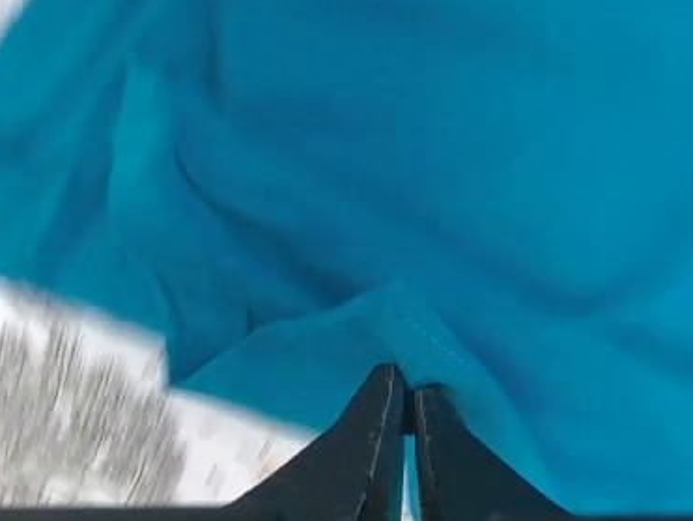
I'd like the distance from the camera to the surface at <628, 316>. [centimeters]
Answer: Somewhere near 19.6 cm.
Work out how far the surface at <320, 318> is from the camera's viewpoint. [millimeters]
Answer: About 203 mm from the camera.
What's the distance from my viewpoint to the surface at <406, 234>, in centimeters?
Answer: Maybe 20.0 cm.
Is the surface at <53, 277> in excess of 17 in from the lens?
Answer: No
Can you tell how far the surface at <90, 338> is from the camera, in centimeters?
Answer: The depth is 22.4 cm.
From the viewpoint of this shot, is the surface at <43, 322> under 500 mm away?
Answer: Yes
